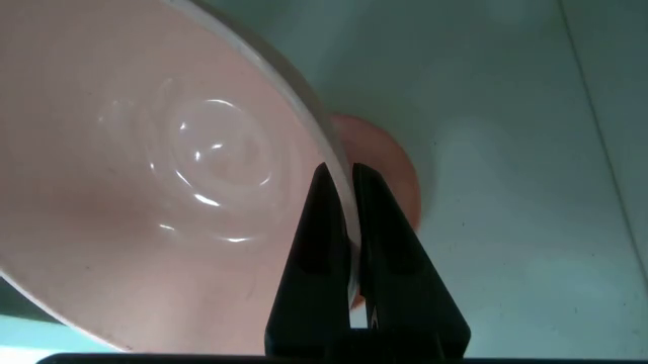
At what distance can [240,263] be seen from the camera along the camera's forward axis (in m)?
0.165

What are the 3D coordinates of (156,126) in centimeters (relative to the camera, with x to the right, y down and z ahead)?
(-7.6, -2.6, 15.3)

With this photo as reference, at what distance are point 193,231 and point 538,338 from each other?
205mm

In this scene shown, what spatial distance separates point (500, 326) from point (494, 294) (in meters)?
0.019

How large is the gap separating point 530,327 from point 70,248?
25.0cm

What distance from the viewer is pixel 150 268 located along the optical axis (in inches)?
6.54

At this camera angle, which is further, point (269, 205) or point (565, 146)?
point (565, 146)

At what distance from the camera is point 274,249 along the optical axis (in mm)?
157

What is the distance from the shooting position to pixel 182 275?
0.168m

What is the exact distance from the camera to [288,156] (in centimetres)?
14.0

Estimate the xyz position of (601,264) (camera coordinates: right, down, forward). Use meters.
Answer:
(0.175, 0.051, 0.202)

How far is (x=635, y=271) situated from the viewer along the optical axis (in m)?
0.195

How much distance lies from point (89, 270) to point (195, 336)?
59 mm

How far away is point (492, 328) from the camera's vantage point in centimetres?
19.7

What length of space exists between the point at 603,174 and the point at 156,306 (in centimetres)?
29.8

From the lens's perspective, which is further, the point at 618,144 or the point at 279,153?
the point at 618,144

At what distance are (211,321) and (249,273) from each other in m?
0.028

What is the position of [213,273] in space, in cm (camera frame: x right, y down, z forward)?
(-5.5, 4.6, 16.7)

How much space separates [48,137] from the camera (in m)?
0.143

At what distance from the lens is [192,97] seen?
143mm

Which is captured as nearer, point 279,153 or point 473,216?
point 279,153
